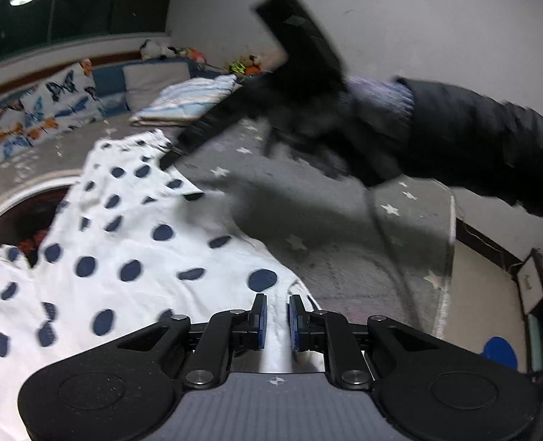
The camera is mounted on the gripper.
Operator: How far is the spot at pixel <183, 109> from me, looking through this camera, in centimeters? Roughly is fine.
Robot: ~47 cm
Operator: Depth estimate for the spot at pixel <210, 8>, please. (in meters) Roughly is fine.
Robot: ~1.88 m
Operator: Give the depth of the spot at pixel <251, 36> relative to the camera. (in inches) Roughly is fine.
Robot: ~72 in
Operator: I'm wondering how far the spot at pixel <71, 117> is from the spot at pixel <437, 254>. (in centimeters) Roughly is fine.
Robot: ~193 cm
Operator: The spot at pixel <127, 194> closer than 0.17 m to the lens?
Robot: no
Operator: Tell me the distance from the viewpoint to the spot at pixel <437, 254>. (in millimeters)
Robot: ~265 mm
